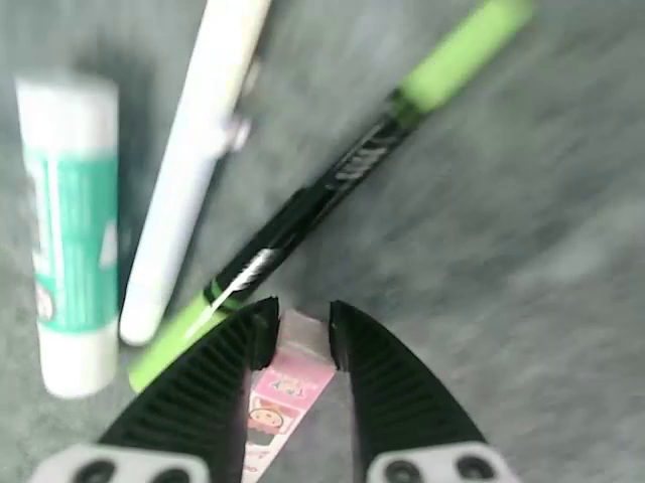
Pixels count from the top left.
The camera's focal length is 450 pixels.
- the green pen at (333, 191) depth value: 11.9 centimeters
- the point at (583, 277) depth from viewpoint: 13.3 centimeters
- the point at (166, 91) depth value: 11.5 centimeters
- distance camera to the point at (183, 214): 12.1 centimeters
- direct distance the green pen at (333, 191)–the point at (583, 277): 7.8 centimeters
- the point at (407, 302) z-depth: 13.8 centimeters
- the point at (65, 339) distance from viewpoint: 12.6 centimeters
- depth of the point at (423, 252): 13.1 centimeters
